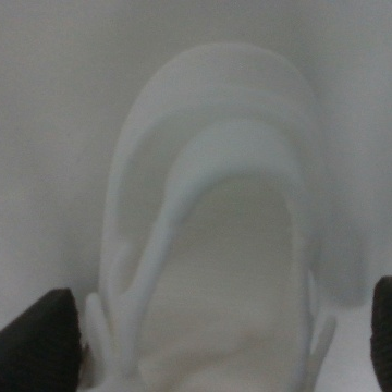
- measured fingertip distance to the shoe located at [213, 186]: 3.3 cm
